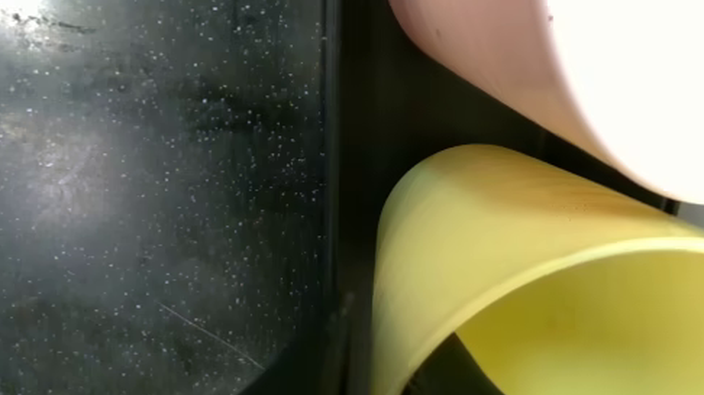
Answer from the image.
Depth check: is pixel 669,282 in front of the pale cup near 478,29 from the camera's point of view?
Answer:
no
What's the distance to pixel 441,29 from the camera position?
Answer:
0.082 metres
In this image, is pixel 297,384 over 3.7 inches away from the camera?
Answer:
no
